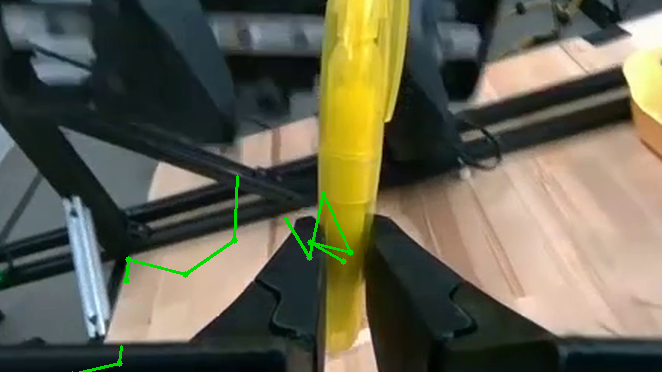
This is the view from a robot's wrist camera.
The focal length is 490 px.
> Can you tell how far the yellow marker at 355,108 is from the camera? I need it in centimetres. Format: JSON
{"result_cm": 8.7}
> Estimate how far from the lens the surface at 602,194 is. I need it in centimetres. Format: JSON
{"result_cm": 47.7}
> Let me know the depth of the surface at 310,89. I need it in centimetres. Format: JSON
{"result_cm": 19.7}
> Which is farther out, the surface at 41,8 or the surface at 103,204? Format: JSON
{"result": "surface at 103,204"}
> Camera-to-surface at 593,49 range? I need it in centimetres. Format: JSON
{"result_cm": 64.0}
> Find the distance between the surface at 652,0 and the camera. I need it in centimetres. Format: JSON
{"result_cm": 180.5}
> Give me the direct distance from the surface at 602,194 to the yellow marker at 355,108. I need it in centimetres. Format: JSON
{"result_cm": 46.3}
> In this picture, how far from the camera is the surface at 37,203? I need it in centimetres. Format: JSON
{"result_cm": 261.4}
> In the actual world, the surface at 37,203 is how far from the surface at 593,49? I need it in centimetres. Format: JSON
{"result_cm": 280.2}
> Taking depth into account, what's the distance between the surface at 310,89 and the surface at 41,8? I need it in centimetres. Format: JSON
{"result_cm": 10.0}
